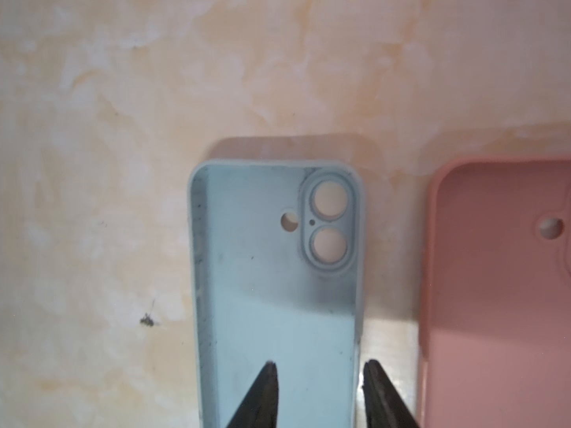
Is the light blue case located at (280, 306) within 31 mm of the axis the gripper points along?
Yes.

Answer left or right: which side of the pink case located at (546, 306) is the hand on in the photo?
Left.

